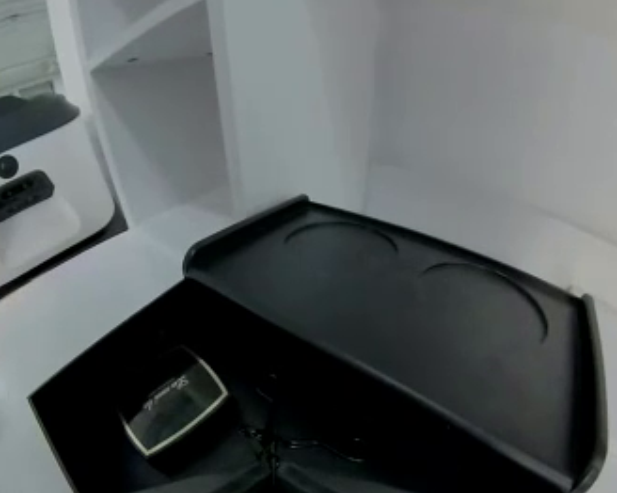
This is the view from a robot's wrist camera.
Input: So how far away from us is the spot at (332,78) in this picture in mm? No need to be exact. Spell it out.
Output: two hundred seventy-eight millimetres
Input: Along the camera's viewing axis, how much farther is the spot at (444,207) than the spot at (151,448) in mm? No need to be exact. Spell it out.
Output: two hundred fifty-seven millimetres
Input: Depth estimate for the spot at (189,254), please. Answer in mm. No need to be exact. Spell it out.
Output: one hundred eighty-two millimetres
Input: What depth does the camera see the spot at (395,95) at in mm? No need to be exact. Spell it out.
Output: three hundred fifty-eight millimetres
